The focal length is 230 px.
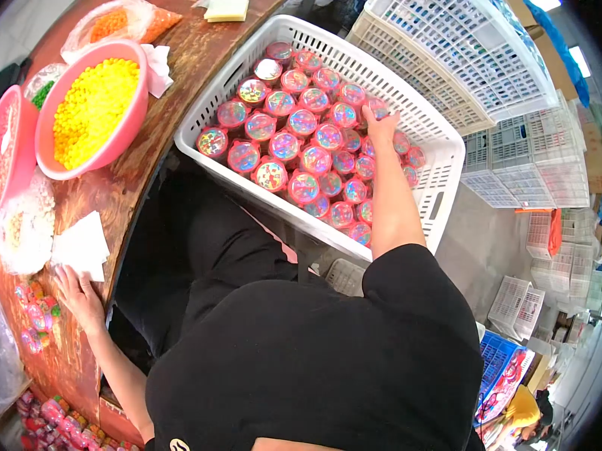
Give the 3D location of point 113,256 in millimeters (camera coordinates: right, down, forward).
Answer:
(-326, 54, 303)

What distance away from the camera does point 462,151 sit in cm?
49.3

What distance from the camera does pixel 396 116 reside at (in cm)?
50.1

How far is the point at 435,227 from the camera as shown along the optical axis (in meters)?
0.499

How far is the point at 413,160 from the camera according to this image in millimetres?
632

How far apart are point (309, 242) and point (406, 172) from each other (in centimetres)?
55.6

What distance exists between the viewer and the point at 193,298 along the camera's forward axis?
34.2 centimetres

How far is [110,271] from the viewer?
302 mm

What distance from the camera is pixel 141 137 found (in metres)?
0.311

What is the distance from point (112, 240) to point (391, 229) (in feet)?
1.574

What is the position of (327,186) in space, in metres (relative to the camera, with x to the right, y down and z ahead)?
(0.069, -0.100, 0.590)

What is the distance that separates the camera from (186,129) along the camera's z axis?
0.365 metres

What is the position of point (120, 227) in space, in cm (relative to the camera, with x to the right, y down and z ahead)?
(-30.6, 0.2, 30.6)

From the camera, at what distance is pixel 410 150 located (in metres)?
0.632
